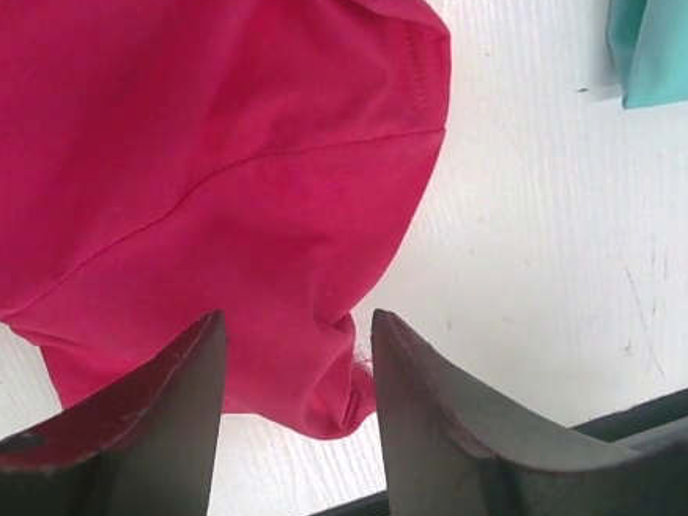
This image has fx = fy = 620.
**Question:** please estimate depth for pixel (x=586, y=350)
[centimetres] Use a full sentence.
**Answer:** From the lens, pixel (x=586, y=350) is about 32.7 cm away.

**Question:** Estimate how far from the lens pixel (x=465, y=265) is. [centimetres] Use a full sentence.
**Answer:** Pixel (x=465, y=265) sits 29.3 cm from the camera.

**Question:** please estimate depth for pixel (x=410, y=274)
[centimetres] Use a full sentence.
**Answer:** Pixel (x=410, y=274) has a depth from the camera of 28.8 cm.

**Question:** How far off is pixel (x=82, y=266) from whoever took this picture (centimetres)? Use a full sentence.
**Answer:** Seen from the camera, pixel (x=82, y=266) lies at a depth of 23.5 cm.

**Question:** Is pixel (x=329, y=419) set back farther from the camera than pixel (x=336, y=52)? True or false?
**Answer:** true

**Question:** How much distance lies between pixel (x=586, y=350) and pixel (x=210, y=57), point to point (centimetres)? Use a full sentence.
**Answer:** Measured point to point, pixel (x=586, y=350) and pixel (x=210, y=57) are 23.7 cm apart.

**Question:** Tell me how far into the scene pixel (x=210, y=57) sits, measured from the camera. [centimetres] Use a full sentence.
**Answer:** Judging by eye, pixel (x=210, y=57) is 22.2 cm from the camera.

